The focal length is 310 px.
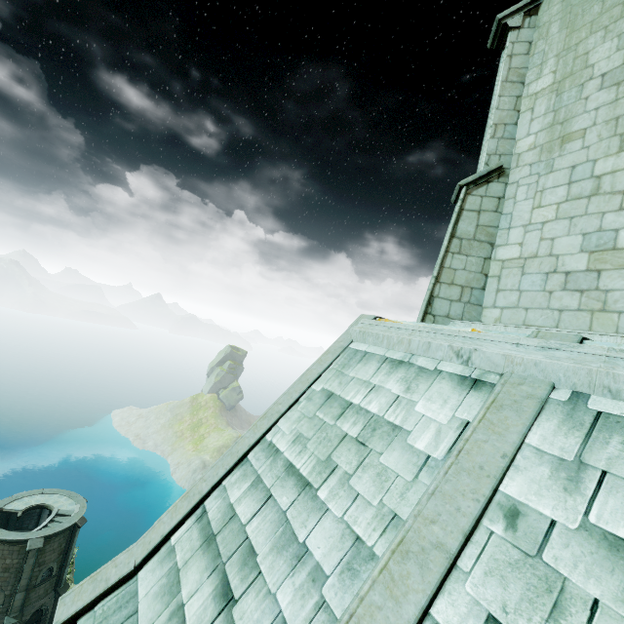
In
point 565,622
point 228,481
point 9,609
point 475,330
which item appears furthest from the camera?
point 9,609

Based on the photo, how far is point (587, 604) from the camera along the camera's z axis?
2297mm

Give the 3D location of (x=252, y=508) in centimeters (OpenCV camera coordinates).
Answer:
(-94, 308, 489)

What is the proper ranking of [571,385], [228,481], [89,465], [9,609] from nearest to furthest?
[571,385] → [228,481] → [9,609] → [89,465]

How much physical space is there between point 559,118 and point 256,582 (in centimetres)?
967

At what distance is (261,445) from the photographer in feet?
19.7

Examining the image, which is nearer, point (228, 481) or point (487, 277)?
point (228, 481)

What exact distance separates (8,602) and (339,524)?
35.6 meters

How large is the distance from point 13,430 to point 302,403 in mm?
109739

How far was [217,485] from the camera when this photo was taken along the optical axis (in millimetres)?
5758

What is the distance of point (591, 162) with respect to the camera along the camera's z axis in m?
5.72

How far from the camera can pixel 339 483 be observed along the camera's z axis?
14.2 feet

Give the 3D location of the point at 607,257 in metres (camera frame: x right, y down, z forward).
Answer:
(4.92, -0.90, 5.18)

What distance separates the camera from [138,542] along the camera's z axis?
5.60 meters

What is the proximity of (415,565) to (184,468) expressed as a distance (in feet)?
242

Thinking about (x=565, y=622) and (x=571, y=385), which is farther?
(x=571, y=385)

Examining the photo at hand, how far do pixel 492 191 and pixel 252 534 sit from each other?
322 inches

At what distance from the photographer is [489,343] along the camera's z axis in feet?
15.3

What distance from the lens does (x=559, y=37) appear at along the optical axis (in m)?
6.83

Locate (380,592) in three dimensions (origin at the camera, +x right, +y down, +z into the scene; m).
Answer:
(0.66, 2.70, 3.00)

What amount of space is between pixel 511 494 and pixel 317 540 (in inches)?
90.3

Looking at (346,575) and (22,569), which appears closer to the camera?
(346,575)

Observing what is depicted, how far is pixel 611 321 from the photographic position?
495 centimetres
